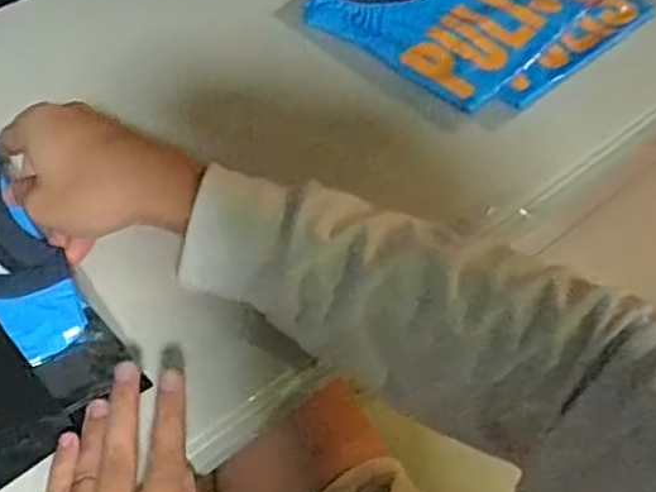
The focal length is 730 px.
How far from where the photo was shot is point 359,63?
58.5cm

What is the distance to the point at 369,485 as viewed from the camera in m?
0.577

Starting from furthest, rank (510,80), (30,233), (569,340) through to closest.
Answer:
(510,80) → (30,233) → (569,340)

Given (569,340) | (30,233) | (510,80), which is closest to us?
(569,340)

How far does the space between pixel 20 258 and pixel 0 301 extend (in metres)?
0.031

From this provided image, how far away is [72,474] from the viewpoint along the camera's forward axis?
0.359 m

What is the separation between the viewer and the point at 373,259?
37.2cm

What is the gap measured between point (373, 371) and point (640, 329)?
12.6 cm

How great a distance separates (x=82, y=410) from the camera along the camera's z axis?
389mm

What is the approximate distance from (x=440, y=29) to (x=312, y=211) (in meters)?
0.302

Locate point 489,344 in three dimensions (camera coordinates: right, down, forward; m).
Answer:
(0.076, 0.048, 0.362)

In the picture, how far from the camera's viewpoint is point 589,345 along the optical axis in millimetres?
354

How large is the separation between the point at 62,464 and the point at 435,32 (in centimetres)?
43.7

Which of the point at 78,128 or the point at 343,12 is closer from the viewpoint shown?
the point at 78,128

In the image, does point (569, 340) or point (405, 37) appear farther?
point (405, 37)

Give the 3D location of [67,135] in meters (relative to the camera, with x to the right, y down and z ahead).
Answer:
(-0.142, -0.060, 0.383)

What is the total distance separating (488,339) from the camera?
0.361 metres

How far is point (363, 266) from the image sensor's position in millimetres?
371

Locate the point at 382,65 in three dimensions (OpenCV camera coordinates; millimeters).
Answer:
(39, -140, 587)

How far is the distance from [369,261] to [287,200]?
0.052 meters

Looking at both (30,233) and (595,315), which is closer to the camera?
(595,315)

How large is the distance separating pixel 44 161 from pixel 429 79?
313 millimetres

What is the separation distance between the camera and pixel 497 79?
1.899 ft
